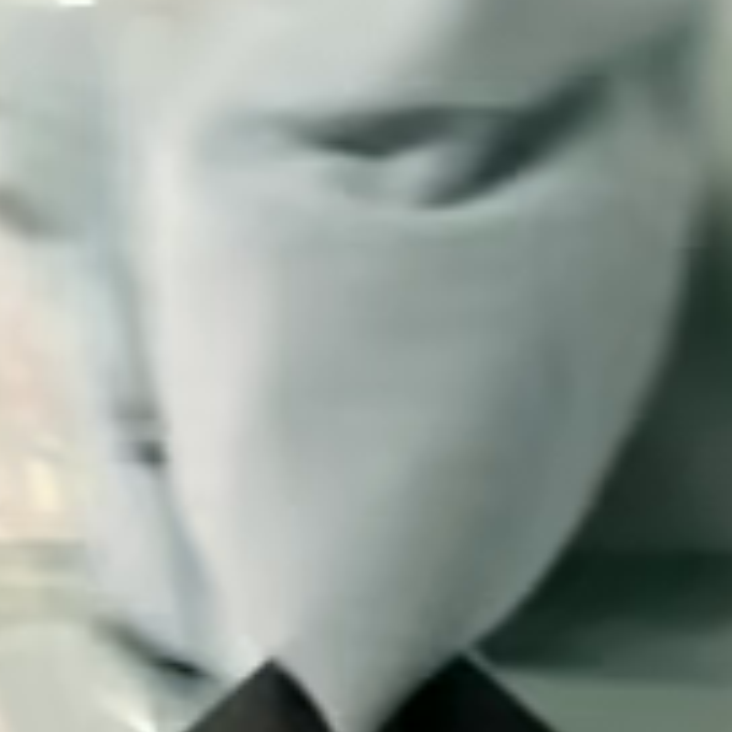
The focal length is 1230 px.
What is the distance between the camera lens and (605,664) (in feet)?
0.834

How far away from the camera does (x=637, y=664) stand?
24.8 centimetres

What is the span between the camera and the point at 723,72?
0.201 m

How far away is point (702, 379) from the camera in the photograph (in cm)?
22.4

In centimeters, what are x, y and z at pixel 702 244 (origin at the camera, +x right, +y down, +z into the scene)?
(5.8, -2.1, 21.5)

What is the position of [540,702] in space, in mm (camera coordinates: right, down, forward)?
(38, 73, 267)

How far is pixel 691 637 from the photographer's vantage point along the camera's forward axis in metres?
0.238

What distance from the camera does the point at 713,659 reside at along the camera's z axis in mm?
234

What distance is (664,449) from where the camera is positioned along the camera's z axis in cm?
23.5

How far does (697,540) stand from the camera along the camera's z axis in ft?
0.766

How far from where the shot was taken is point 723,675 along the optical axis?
23.3cm
